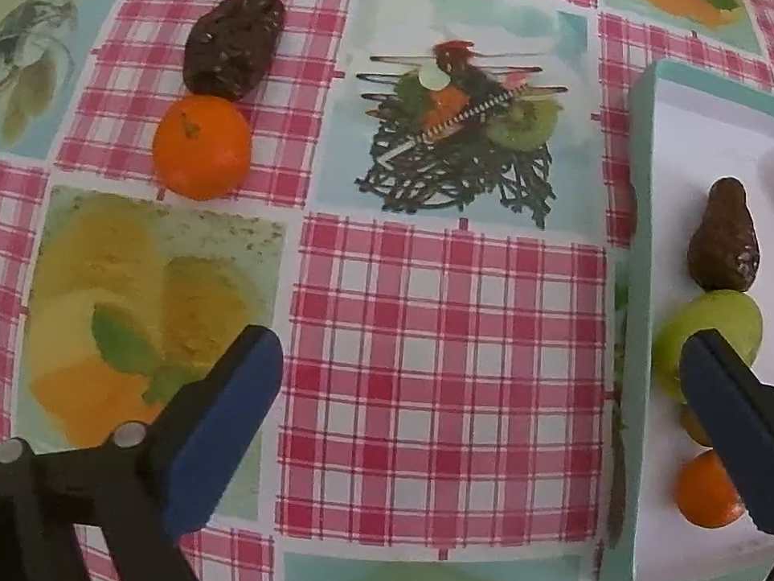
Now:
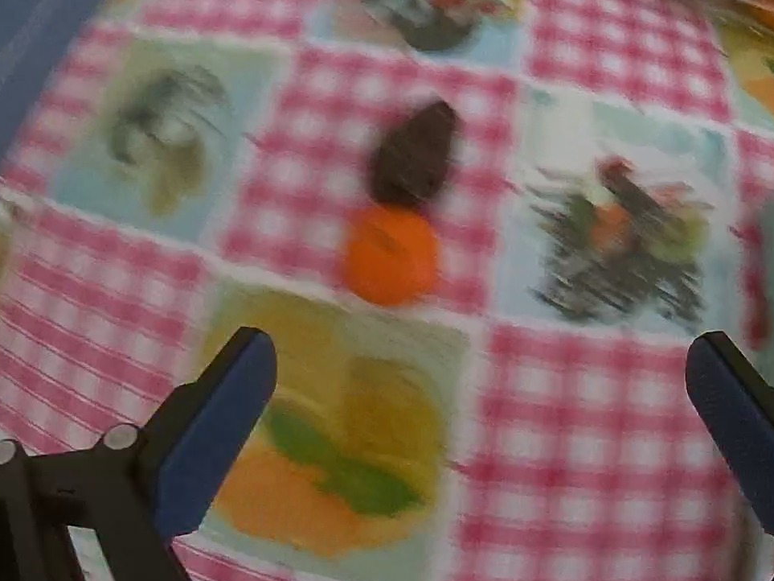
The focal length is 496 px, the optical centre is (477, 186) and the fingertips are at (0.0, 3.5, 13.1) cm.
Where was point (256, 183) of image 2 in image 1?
[95, 94]
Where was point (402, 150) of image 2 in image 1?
[211, 36]
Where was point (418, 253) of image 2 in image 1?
[224, 139]
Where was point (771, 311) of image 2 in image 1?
[637, 201]
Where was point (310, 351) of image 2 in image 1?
[132, 253]
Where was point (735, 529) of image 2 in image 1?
[610, 454]
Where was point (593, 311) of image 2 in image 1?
[425, 200]
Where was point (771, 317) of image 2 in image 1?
[636, 207]
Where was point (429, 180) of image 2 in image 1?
[242, 67]
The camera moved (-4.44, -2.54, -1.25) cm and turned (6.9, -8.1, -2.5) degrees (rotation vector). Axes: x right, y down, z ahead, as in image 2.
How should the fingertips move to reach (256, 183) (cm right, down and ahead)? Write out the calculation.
Match in image 1: (95, 94)
Lens distortion: too large to triangulate
Depth ≈ 21.4 cm
Right of the camera ≈ -10.3 cm
Down from the camera ≈ -0.2 cm
From the fingertips = (right, down, depth) − fingertips = (-10.3, -0.2, 21.4) − (0.0, 3.5, 13.1) = (-10.3, -3.7, 8.3) cm
Would the fingertips close on that exact spot? no
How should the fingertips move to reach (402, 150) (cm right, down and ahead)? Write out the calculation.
Match in image 1: (211, 36)
Lens distortion: too large to triangulate
Depth ≈ 19.3 cm
Right of the camera = (x − centre x) × depth / focal length = (402 − 477) × 19.3 / 496 = -2.9 cm
Down from the camera = (y − centre y) × depth / focal length = (150 − 186) × 19.3 / 496 = -1.4 cm
From the fingertips = (right, down, depth) − fingertips = (-2.9, -1.4, 19.3) − (0.0, 3.5, 13.1) = (-2.9, -4.9, 6.2) cm
Would the fingertips close on that exact spot? no
